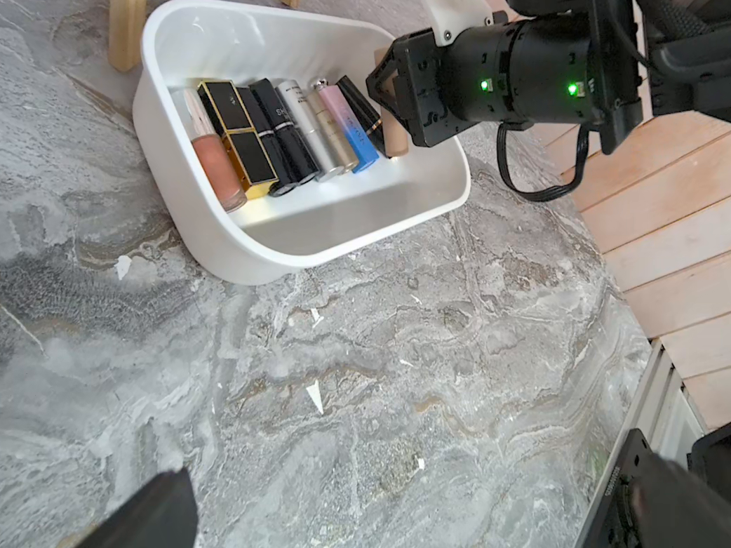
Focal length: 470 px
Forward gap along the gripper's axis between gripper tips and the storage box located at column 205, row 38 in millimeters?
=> 234 mm
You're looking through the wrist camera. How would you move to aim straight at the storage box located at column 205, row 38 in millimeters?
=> 125 mm left / 50 mm up
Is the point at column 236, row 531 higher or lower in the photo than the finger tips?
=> lower
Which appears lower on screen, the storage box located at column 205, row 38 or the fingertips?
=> the fingertips
